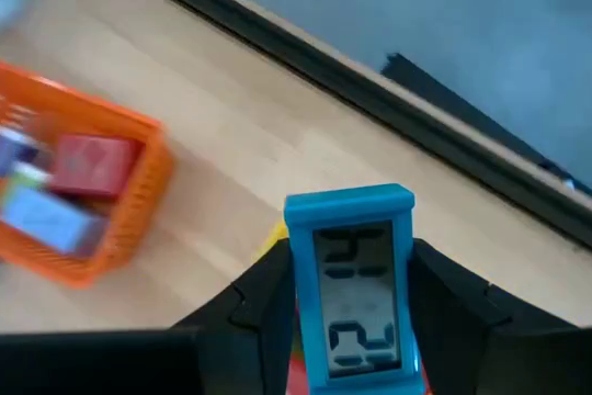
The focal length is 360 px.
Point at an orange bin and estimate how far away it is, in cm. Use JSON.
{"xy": [12, 94], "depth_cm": 26.7}
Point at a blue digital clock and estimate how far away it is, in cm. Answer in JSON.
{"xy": [349, 224], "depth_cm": 9.3}
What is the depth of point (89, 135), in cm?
26.2
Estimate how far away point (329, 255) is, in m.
0.10
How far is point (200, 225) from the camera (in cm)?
27.3
